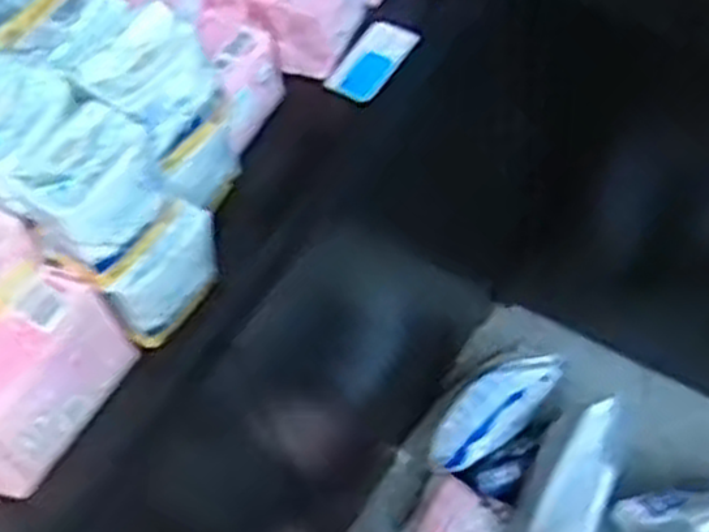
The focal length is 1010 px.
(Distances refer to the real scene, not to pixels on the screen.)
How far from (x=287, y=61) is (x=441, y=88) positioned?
14.98 inches

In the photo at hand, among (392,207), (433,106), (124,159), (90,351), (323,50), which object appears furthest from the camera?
(392,207)

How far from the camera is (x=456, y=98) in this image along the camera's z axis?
1211mm

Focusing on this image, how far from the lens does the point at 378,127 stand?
4.202 ft

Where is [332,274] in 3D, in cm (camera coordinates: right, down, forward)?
(-3.1, 1.2, 144.2)

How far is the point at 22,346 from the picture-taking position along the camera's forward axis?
633 mm

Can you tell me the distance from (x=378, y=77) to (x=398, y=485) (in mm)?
712

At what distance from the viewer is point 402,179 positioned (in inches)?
52.73

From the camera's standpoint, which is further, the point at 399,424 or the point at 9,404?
the point at 399,424

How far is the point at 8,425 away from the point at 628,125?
0.779m

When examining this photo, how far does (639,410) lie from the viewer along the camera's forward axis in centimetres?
137.3

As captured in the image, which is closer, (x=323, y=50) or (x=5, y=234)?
(x=5, y=234)

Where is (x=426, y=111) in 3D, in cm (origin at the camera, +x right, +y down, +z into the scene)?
(8.9, -19.0, 123.9)

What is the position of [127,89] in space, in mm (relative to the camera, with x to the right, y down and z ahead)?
(-145, -113, 643)

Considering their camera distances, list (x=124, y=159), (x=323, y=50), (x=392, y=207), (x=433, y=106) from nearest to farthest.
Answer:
(x=124, y=159) → (x=323, y=50) → (x=433, y=106) → (x=392, y=207)

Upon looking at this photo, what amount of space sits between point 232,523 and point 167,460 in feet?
0.431

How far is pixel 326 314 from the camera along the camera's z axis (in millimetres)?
1444

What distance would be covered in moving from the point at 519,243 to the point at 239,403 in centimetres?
45.5

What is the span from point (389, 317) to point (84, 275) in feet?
2.805

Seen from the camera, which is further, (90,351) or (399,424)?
(399,424)

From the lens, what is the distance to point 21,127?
0.634 metres

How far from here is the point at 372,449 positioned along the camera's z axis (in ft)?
4.646

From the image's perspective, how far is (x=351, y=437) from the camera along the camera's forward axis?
1.427 metres
